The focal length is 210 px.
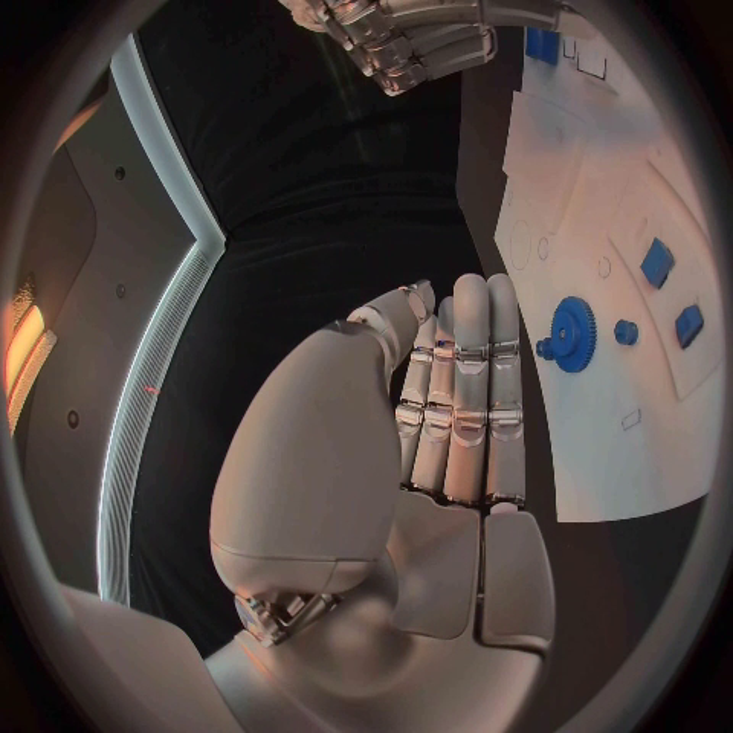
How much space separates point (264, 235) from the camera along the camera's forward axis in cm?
126.2

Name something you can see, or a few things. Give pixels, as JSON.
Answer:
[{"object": "gear", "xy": [574, 332]}]

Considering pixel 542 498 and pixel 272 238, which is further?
pixel 272 238

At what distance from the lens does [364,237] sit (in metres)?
0.996

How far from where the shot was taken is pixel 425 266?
0.856 m

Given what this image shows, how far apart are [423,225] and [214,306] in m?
1.351

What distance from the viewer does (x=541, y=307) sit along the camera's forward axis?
206 mm

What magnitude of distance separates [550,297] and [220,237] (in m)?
2.053

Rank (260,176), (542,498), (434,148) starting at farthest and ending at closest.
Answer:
(260,176) > (434,148) > (542,498)

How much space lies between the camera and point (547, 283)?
0.618ft

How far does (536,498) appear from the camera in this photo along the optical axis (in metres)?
0.214

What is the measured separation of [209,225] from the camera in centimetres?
127.2

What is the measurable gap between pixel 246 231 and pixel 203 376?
3.204ft

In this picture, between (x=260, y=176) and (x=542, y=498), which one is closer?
(x=542, y=498)

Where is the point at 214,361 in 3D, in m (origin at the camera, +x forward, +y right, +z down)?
(0.970, -0.867, -0.030)

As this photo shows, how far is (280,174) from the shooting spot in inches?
41.68

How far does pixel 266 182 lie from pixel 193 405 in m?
1.229

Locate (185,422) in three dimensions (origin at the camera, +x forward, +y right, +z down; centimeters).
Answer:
(88.4, -104.2, 24.6)
